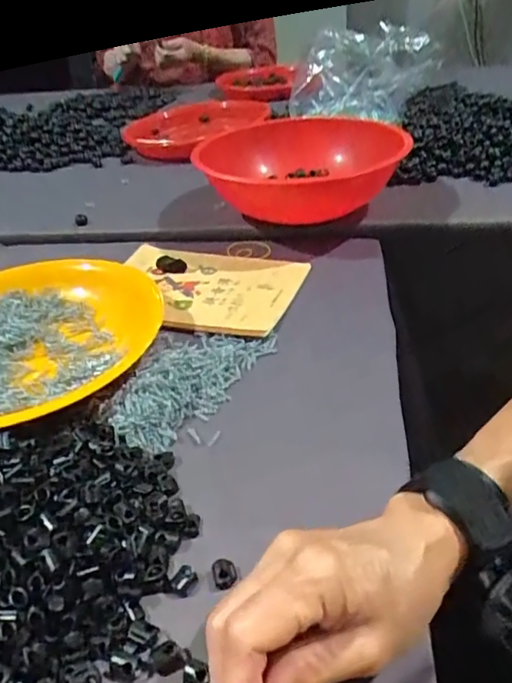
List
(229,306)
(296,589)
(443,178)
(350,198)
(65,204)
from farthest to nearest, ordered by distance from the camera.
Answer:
1. (65,204)
2. (443,178)
3. (350,198)
4. (229,306)
5. (296,589)

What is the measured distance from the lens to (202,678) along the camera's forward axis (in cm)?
25.9

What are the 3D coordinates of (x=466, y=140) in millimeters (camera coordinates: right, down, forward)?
(291, -278, 753)

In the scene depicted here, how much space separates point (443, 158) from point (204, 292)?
1.338 feet

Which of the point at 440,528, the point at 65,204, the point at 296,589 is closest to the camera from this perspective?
the point at 296,589

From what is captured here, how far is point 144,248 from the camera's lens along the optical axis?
2.158 feet

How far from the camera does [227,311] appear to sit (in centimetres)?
53.5

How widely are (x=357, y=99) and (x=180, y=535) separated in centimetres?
76.6

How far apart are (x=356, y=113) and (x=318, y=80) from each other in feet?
0.355

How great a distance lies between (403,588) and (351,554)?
2.6cm

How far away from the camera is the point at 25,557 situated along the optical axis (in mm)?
295

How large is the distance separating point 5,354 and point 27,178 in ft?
1.794

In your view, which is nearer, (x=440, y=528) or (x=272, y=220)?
(x=440, y=528)

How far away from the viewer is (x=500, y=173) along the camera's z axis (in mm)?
706

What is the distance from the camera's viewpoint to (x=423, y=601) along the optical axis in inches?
9.50

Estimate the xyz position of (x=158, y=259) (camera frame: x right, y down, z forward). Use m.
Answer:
(-0.109, -0.091, 0.607)

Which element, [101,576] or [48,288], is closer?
[101,576]

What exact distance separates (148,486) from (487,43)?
9.063 feet

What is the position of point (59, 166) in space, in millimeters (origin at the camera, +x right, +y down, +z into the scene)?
(-340, -302, 940)

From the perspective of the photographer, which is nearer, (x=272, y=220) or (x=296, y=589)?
(x=296, y=589)

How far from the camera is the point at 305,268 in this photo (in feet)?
1.939

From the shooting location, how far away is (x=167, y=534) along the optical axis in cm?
32.9

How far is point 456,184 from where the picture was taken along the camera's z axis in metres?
0.704
